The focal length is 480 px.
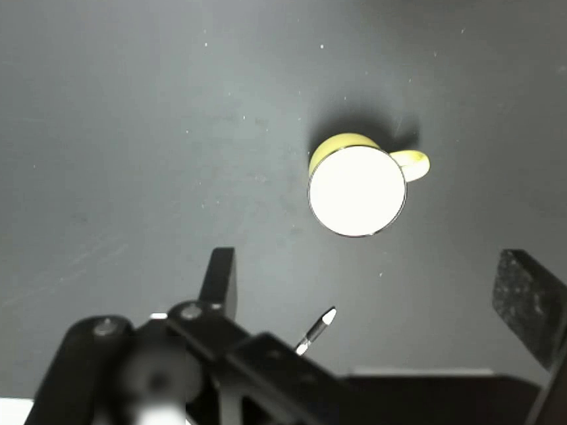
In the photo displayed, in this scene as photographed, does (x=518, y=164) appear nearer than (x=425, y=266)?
Yes

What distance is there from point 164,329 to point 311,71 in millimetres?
443

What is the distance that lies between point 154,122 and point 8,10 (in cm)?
18.0

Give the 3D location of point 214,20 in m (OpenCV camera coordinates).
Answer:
(-0.071, -0.198, 0.496)

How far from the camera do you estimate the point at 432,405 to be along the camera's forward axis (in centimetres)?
8.8

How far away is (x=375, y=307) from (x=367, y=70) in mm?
293

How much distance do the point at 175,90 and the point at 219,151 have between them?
8.1 centimetres

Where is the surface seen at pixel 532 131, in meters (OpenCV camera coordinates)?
(0.276, -0.090, 0.539)

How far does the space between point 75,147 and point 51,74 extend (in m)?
0.080

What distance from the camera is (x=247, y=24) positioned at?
0.497 meters

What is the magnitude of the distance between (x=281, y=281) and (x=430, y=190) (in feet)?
0.689

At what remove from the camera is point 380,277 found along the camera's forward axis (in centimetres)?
60.3

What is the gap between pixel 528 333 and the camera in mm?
141

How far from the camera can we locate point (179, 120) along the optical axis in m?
0.532

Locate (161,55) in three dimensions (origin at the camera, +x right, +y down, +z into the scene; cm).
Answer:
(-12.9, -16.6, 50.8)

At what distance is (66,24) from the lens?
49.6 cm

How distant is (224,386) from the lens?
3.79 inches

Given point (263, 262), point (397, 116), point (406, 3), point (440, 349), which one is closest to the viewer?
point (406, 3)

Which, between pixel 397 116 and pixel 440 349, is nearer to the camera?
pixel 397 116

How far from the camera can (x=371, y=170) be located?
462mm

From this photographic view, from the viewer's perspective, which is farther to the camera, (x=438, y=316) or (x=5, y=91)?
(x=438, y=316)

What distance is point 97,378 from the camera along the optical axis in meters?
0.091

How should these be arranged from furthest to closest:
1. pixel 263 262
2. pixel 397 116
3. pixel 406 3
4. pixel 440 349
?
pixel 440 349 > pixel 263 262 > pixel 397 116 > pixel 406 3
